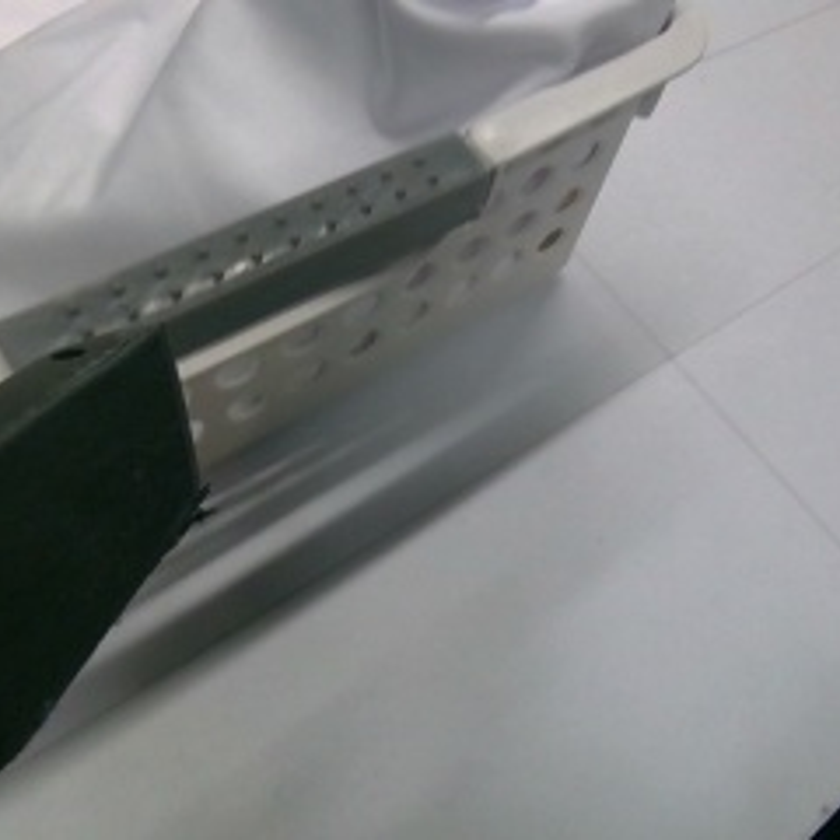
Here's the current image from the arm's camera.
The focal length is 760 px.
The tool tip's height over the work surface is 8.4 cm.
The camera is 17.5 cm above the work surface.
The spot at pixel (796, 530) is 0.0 cm above the work surface.
